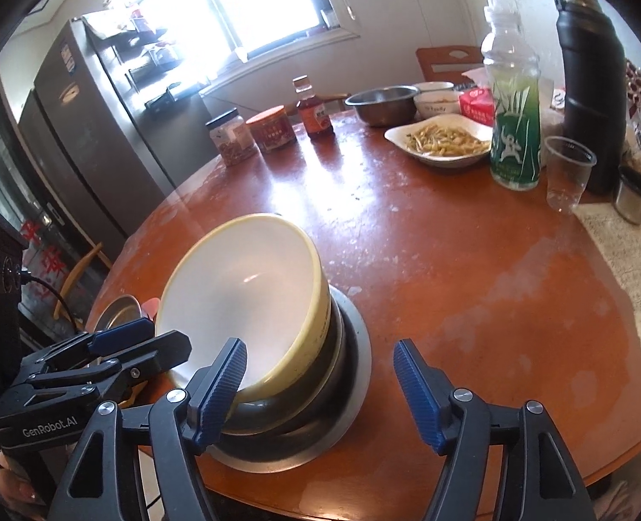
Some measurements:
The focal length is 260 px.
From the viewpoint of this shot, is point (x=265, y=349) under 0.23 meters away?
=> Yes.
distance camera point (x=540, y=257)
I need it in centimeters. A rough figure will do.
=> 18 centimeters.
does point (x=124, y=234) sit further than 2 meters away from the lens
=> No.
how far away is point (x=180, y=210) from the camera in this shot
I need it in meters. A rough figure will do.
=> 0.56 meters.
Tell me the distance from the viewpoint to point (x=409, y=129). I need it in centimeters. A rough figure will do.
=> 39 centimeters.
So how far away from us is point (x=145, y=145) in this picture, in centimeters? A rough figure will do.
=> 84 centimeters.
